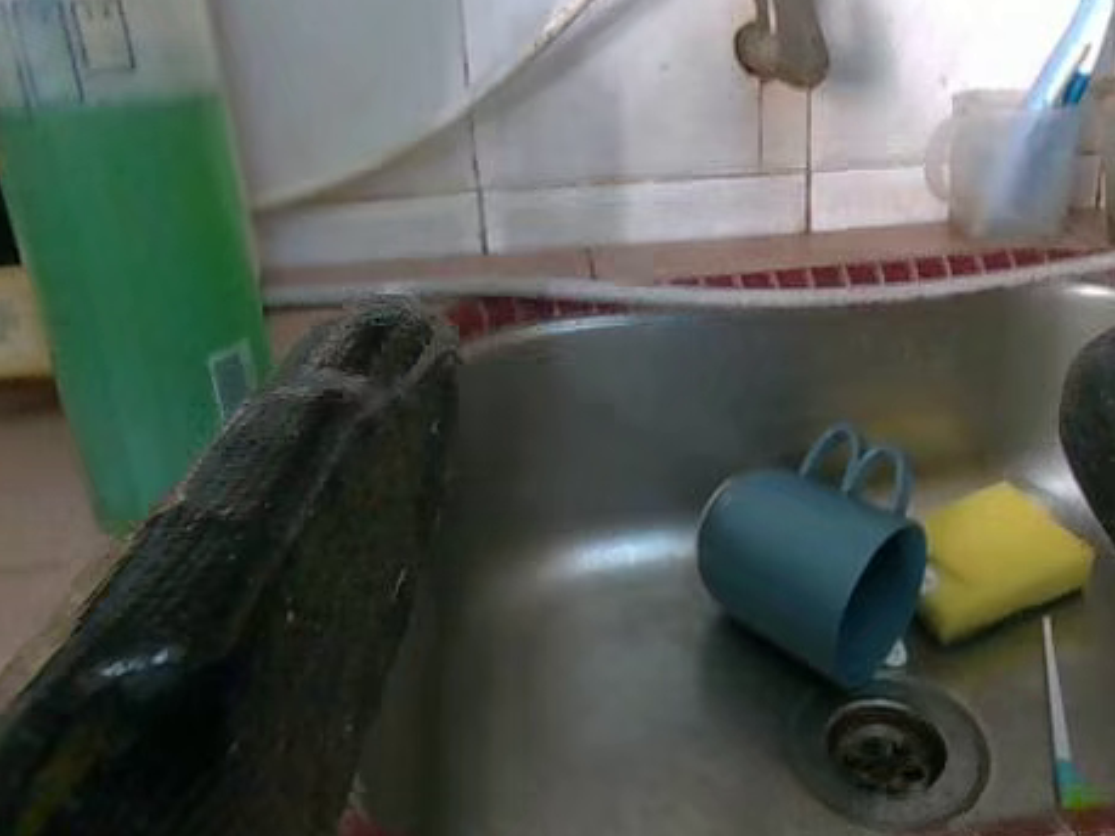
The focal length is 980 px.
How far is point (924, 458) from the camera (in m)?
0.550
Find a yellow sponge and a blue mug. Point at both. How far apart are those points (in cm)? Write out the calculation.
Yellow sponge: at (1004, 555), depth ≈ 50.1 cm
Blue mug: at (814, 560), depth ≈ 44.0 cm
Offset in the image plane ≈ 10.7 cm
Depth offset = 50.1 − 44.0 = 6.1 cm
Distance = √(offset in the image plane² + depth offset²) = √(10.7² + 6.1²) = 12.3 cm
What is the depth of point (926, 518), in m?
0.521
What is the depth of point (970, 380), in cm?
53.6
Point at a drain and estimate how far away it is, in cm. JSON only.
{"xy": [897, 744], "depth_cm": 42.7}
